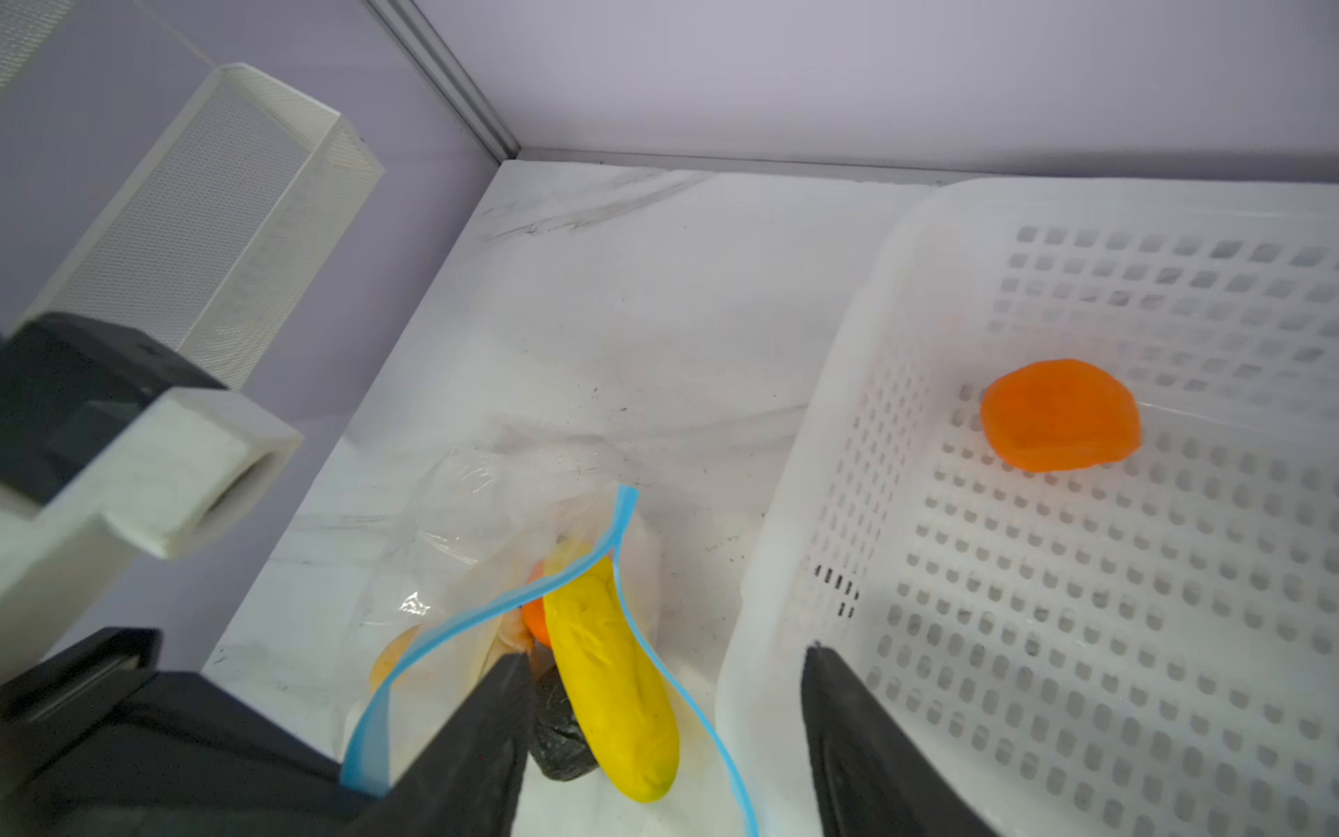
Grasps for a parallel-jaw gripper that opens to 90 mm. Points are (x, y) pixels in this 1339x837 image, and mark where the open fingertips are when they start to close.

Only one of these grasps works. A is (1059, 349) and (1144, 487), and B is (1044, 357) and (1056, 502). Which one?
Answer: B

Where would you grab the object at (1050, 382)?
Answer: [[1018, 361], [1091, 497]]

